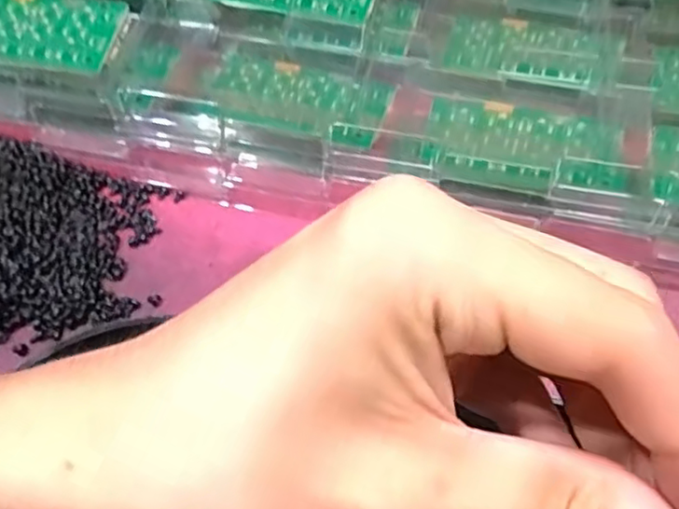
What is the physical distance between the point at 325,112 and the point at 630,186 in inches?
5.93

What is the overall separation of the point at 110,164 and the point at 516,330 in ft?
0.90

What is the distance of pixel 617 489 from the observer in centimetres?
11.3

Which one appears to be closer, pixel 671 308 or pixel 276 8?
pixel 671 308

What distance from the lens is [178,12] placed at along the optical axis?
0.35 metres

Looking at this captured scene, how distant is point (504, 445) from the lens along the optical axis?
117mm

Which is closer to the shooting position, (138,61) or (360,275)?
(360,275)

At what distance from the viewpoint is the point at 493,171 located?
309 mm

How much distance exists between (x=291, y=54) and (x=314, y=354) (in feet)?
0.90

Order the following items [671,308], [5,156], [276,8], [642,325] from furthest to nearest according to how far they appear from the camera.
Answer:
[276,8] > [5,156] > [671,308] > [642,325]

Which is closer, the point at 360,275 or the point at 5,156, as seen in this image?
the point at 360,275

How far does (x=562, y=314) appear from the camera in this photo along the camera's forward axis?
0.10 metres

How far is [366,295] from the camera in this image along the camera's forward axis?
105 millimetres

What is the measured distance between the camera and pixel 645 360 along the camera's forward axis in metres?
0.10

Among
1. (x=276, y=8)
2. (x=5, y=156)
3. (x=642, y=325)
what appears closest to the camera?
(x=642, y=325)

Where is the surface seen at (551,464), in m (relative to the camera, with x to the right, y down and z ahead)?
(0.038, 0.038, 0.117)

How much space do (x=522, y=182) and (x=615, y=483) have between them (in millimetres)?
211

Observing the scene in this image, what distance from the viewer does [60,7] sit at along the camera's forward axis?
0.34m

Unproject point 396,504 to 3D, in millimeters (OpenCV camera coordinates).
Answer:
(10, 43, 111)

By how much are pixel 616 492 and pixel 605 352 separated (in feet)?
0.09

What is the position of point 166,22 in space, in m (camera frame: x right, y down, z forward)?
(-0.093, -0.124, 0.347)

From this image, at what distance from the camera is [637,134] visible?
320 millimetres

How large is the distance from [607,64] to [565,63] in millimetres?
21
